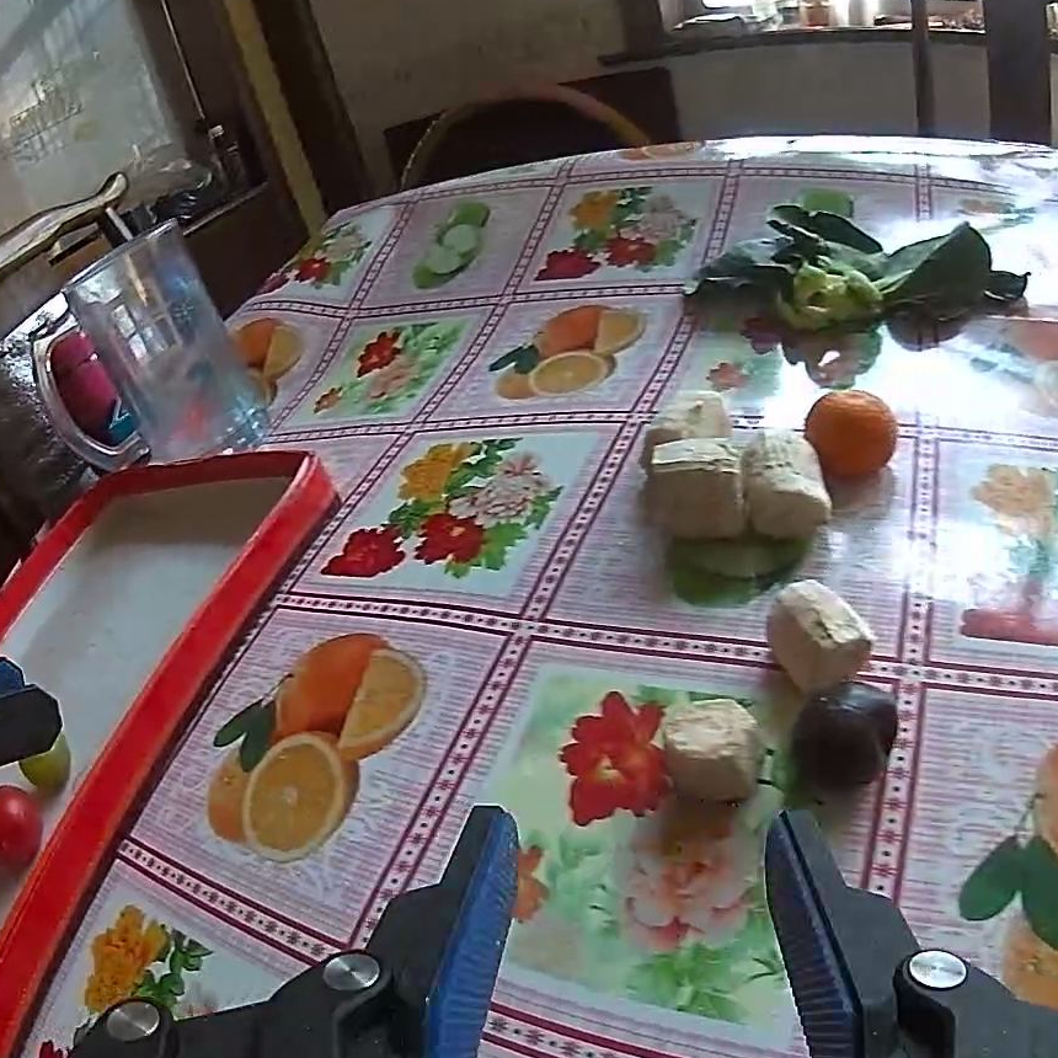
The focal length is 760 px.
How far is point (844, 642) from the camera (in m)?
0.19
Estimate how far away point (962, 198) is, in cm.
38.1
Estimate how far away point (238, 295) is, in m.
1.32
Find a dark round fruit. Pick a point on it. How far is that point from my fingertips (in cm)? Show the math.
Where the fingertips would meet: at (640, 842), depth ≈ 12.9 cm
Dark round fruit: at (845, 732), depth ≈ 17.7 cm
Forward = object depth - fingertip depth = 17.7 - 12.9 = 4.8 cm
Right of the fingertips ≈ 5.0 cm
Down from the fingertips ≈ -1.3 cm
Straight-line distance = √(forward² + right² + down²) = √(4.8² + 5.0² + (-1.3)²) = 7.1 cm
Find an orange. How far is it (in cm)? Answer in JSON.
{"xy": [298, 799], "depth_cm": 22.1}
